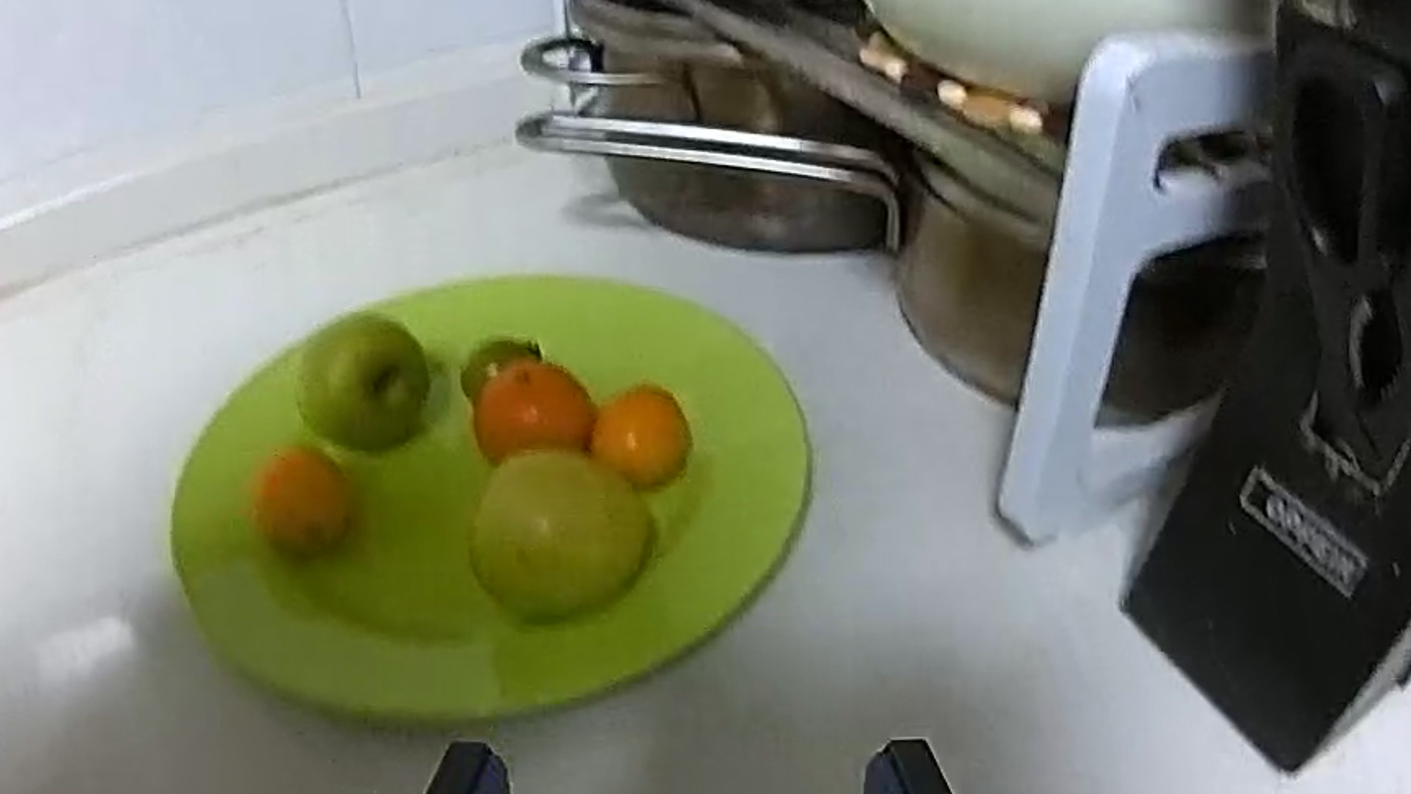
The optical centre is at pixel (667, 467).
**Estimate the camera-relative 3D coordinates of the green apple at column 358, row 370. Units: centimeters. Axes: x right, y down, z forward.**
-11.4, -4.4, 33.5

